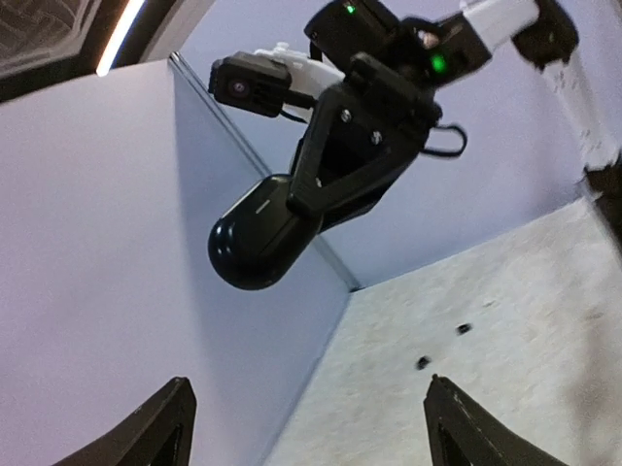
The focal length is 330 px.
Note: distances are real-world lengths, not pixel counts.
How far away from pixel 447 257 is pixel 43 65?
8.534ft

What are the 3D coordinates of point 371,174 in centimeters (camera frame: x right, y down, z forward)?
(3.3, -2.8, 16.8)

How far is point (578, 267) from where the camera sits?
453 millimetres

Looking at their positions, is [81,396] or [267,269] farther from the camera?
[81,396]

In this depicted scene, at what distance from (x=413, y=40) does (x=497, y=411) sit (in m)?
0.48

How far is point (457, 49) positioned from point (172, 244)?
0.64 metres

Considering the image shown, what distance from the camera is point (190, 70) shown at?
2.947ft

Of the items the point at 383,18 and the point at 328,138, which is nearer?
the point at 328,138

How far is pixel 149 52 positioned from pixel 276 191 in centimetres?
277.2

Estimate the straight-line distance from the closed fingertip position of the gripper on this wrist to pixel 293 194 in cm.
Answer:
9.1

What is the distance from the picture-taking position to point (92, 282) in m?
0.52

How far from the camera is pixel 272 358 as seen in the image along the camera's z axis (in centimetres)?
74.8

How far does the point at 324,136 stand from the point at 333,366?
26.76 inches

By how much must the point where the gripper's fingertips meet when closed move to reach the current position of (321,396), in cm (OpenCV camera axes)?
(2.8, 31.9, 57.6)

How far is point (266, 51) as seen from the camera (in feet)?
0.66

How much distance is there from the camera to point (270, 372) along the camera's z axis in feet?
2.38

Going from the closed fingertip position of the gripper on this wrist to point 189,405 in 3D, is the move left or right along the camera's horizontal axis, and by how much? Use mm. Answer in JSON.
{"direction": "left", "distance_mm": 41}

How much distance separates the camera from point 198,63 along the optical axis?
87.8cm

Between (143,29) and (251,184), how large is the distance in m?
2.10

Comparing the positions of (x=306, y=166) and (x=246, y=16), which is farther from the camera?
(x=246, y=16)

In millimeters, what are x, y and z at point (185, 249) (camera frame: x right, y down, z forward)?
(-274, 48, 702)

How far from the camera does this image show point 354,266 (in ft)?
3.42

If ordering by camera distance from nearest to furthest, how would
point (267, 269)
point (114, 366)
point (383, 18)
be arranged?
point (267, 269), point (383, 18), point (114, 366)

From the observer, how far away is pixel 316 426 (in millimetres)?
587

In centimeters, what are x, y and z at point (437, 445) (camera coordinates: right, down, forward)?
(4.2, 7.1, 8.7)

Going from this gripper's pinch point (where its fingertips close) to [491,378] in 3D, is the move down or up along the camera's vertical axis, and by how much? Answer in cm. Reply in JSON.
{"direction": "down", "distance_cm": 18.0}

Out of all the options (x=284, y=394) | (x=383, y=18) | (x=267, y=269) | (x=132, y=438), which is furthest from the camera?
(x=284, y=394)
